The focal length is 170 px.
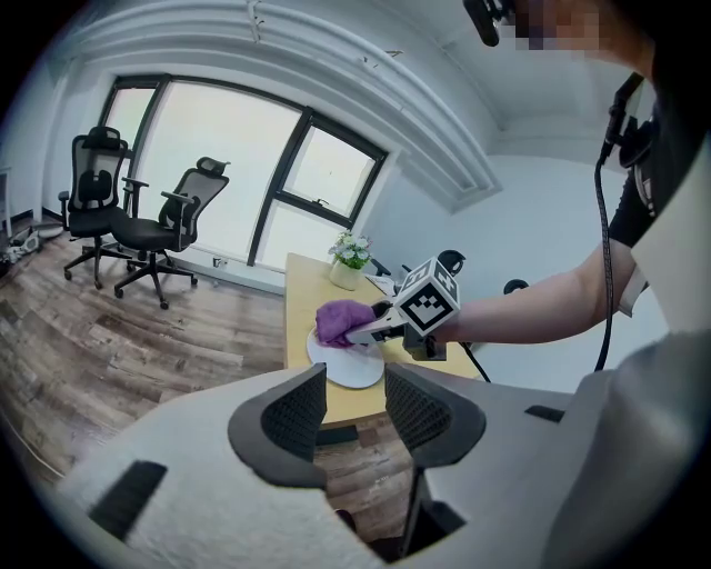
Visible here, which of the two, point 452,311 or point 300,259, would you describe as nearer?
point 452,311

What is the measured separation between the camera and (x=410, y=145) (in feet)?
4.486

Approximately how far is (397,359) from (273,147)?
1935mm

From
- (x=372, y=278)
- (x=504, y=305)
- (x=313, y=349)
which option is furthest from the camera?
(x=372, y=278)

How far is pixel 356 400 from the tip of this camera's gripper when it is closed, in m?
0.171

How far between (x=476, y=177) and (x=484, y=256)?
2.957 ft

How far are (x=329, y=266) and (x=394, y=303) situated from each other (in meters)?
0.527

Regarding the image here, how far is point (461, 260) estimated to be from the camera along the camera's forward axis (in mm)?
1238

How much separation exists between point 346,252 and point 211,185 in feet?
4.779

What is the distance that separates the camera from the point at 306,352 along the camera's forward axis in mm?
272

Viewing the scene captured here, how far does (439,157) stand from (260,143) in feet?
6.014

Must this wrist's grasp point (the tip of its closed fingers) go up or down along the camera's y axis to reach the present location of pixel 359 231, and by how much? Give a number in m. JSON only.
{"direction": "up", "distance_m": 0.566}

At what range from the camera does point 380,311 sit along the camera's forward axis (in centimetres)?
32.0

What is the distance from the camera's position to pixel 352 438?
0.716 m

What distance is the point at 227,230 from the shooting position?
1.472 metres

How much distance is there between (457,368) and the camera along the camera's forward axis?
0.417 m

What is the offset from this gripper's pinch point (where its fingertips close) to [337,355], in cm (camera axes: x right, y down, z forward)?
(-4.2, 7.7, 17.6)

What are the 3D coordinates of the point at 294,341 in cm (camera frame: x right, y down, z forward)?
(-10.9, 10.7, 28.4)

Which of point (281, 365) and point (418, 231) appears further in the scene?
point (418, 231)

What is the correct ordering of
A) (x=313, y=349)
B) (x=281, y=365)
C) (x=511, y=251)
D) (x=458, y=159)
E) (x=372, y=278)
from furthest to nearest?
(x=458, y=159)
(x=511, y=251)
(x=281, y=365)
(x=372, y=278)
(x=313, y=349)

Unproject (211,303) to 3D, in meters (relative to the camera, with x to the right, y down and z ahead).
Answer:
(-1.132, 0.172, 1.081)

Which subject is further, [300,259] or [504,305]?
[300,259]

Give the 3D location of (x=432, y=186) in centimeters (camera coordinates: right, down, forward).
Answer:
(87.1, -109.2, 166.7)

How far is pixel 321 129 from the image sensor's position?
4.190 feet

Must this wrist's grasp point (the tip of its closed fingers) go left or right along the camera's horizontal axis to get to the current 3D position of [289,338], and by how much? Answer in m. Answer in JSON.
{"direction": "left", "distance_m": 0.127}

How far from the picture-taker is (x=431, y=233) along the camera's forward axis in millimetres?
1930

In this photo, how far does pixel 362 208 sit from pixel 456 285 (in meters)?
1.705
